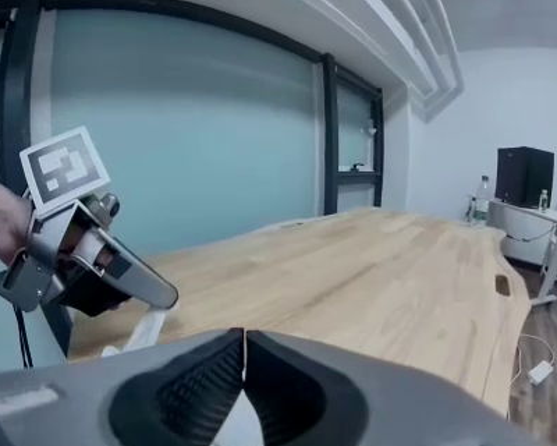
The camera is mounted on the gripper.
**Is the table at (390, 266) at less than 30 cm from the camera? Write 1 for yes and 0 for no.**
0

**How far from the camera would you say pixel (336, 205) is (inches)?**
Maybe 63.0 in.

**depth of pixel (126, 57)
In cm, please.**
I'd say 61.0 cm.

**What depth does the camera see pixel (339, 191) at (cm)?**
Depth: 182.9 cm.

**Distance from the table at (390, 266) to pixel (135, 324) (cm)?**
It's about 52.8 cm.

